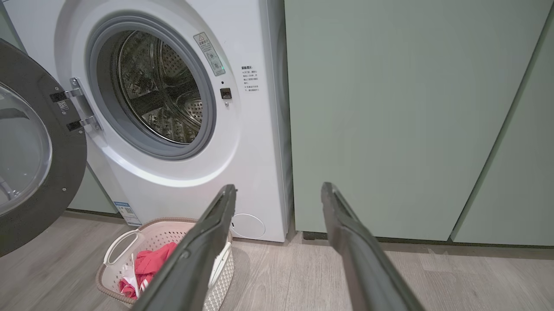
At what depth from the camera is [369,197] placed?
517 mm

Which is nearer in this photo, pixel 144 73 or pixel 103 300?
pixel 103 300

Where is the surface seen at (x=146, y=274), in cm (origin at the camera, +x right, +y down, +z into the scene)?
(-31.0, 28.6, 50.6)

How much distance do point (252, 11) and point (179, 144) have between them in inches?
16.43

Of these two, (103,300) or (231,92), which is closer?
(231,92)

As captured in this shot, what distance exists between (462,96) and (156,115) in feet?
2.653

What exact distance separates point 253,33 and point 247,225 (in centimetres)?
50.9

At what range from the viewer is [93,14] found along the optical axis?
0.417 metres

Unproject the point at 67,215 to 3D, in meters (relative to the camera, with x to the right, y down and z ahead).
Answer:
(-0.941, 0.268, 0.926)

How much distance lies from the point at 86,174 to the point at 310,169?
2.379 ft

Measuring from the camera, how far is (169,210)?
2.239 ft

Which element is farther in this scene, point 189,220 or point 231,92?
point 189,220

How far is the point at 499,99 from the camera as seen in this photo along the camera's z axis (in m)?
0.362

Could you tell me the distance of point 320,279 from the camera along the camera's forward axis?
0.575 m

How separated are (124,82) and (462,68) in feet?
2.621

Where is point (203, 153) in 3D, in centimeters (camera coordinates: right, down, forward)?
(-18.8, -0.9, 55.9)

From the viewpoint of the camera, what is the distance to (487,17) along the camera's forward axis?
0.309m

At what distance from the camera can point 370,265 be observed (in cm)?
6.3

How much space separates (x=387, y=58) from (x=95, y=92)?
66.6cm

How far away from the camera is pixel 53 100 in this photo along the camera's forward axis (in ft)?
1.537

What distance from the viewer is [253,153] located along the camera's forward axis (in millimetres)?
505

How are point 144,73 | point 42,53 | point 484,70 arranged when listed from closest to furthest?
point 484,70
point 42,53
point 144,73

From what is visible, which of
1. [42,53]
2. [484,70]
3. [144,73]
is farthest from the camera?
[144,73]
